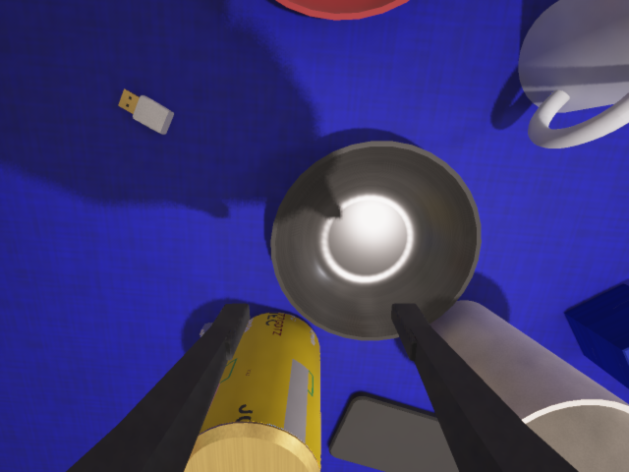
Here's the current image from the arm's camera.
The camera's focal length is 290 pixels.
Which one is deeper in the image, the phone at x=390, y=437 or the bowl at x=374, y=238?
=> the phone
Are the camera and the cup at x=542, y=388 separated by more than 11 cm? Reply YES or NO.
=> YES
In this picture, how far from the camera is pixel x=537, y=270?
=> 22.8 cm
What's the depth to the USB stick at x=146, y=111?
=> 19.2 cm
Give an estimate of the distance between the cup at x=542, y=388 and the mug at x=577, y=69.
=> 16.4 cm
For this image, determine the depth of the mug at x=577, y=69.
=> 15.2 cm
